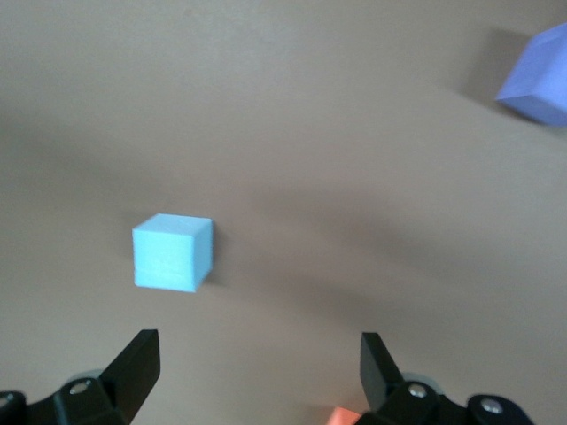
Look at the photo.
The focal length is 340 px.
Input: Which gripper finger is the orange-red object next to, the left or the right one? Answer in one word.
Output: Right
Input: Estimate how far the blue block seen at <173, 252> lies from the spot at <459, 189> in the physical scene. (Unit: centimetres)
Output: around 29.3 cm
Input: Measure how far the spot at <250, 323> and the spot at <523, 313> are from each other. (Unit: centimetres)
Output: around 31.2 cm
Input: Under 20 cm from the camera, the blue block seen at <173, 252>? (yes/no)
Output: no
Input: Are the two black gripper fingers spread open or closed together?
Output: The gripper fingers are spread open.
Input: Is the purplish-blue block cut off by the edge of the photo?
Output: Yes, it's cut off.
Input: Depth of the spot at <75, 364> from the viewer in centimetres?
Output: around 44.9 cm
